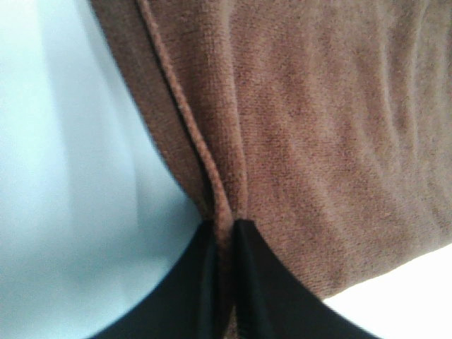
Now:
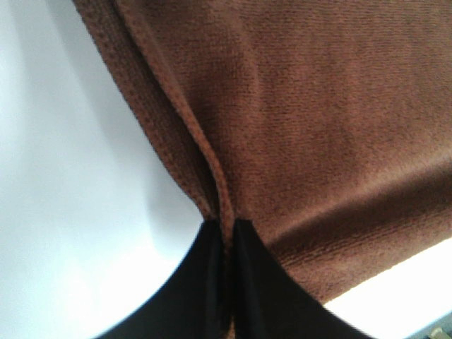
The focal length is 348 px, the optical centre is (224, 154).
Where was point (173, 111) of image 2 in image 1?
moved
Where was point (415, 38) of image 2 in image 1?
out of view
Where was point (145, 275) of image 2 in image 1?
out of view
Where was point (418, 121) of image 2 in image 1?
out of view
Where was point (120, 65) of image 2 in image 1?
moved
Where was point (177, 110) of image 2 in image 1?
moved
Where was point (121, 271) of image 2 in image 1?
out of view
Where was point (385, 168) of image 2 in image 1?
out of view
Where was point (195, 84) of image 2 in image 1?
moved
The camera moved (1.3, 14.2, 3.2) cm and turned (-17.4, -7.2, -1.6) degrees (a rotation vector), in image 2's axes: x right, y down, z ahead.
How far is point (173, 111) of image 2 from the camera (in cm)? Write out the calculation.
Same point in image 1: it moved, so can't triangulate
Depth ≈ 12.4 cm
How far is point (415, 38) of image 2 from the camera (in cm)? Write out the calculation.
Same point in image 1: out of view, so can't triangulate
Depth ≈ 17.2 cm
